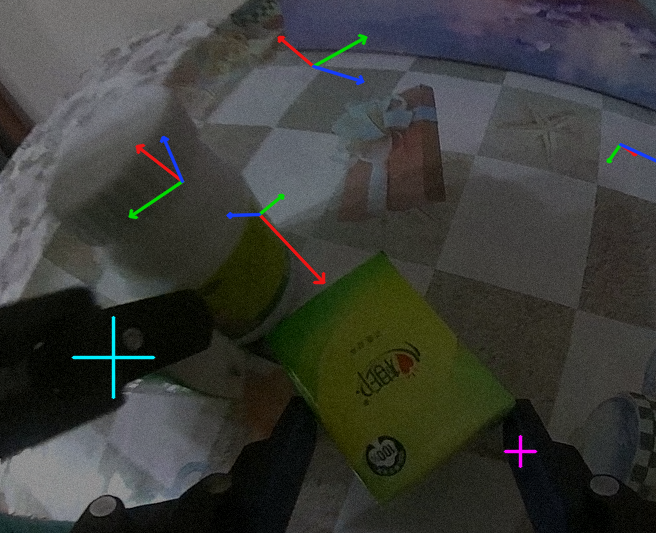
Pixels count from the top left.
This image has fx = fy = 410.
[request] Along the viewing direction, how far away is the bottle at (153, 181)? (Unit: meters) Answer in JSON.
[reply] {"value_m": 0.099}
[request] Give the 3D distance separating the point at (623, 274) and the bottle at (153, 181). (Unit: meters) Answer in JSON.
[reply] {"value_m": 0.175}
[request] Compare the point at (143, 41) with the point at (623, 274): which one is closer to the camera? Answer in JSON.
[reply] {"value": "point at (623, 274)"}
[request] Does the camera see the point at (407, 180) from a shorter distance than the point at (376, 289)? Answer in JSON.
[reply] {"value": false}
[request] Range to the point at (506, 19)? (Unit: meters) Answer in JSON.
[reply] {"value_m": 0.192}
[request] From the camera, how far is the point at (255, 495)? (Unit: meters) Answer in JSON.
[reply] {"value_m": 0.071}
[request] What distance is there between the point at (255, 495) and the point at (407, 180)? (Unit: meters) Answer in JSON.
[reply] {"value_m": 0.159}
